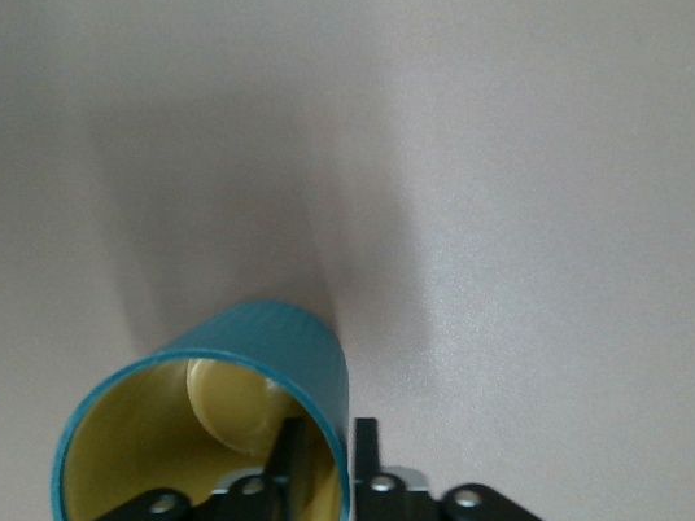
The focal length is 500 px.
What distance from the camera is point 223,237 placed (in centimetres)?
22.4

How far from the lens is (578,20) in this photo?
212mm

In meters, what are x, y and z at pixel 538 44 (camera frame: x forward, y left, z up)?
(0.213, -0.082, 0.093)

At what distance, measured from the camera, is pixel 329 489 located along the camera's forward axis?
0.16 meters

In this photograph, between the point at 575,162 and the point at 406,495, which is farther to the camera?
the point at 575,162

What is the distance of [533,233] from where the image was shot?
0.22 metres

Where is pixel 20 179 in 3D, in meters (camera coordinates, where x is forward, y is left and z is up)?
(0.225, 0.145, 0.036)

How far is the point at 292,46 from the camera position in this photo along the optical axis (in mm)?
217

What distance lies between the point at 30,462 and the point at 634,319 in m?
0.29

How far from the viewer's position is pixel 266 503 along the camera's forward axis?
0.367ft

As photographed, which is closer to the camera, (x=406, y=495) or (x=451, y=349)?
(x=406, y=495)

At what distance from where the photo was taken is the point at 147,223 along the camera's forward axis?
225mm

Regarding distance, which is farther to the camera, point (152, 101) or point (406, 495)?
point (152, 101)

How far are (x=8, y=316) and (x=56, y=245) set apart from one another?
0.132 feet

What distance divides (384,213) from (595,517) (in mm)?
173

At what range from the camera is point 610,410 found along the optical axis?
224mm

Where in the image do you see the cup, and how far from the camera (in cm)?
[223, 437], 21.2 cm

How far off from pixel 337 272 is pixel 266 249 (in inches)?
1.31
